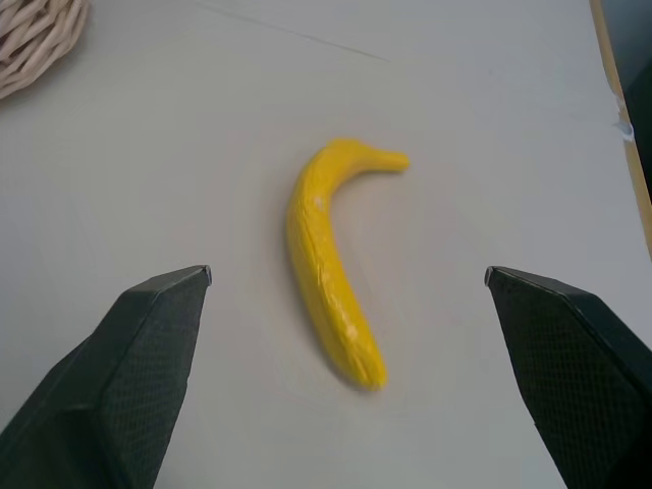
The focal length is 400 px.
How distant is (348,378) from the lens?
202mm

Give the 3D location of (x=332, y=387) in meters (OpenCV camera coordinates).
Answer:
(0.006, 0.072, 0.200)

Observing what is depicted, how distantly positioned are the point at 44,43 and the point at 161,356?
23.5 centimetres

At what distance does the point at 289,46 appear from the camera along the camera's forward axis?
0.314 m

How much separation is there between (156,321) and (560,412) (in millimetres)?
74

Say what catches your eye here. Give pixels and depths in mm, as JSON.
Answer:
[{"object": "banana", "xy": [331, 265], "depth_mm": 194}]

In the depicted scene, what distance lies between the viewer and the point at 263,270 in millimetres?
221

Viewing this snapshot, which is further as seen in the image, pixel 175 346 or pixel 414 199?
pixel 414 199

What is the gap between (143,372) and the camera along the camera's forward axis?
0.064 meters

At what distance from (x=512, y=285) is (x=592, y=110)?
390 mm

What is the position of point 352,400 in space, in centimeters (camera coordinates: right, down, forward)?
(1.6, 7.8, 19.9)

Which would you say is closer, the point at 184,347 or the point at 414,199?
the point at 184,347

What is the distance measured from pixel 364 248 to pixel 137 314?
18.1cm

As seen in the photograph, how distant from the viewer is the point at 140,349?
63mm

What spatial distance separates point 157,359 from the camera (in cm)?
6.9

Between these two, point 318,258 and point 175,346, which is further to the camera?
point 318,258

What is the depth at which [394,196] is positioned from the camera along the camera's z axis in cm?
26.0

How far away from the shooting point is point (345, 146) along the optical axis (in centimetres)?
23.2
